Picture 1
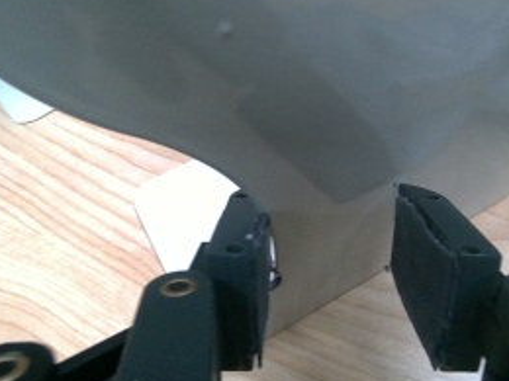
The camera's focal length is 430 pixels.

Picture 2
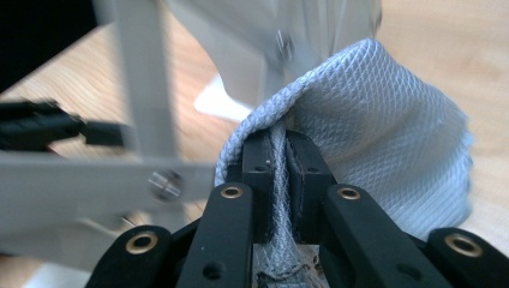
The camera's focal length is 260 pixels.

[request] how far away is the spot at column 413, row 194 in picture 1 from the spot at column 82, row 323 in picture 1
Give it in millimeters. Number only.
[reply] 123
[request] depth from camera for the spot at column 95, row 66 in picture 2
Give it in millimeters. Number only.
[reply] 350
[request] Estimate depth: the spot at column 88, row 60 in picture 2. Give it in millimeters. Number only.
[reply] 366
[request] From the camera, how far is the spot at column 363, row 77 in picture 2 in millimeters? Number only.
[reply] 93
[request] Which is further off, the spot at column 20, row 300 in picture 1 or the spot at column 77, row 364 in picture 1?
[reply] spot at column 20, row 300 in picture 1
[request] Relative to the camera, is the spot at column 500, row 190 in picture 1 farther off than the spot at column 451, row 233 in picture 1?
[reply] yes
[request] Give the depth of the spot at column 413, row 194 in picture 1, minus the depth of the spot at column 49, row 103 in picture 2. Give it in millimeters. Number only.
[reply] -110
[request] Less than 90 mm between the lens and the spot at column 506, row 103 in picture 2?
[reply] no
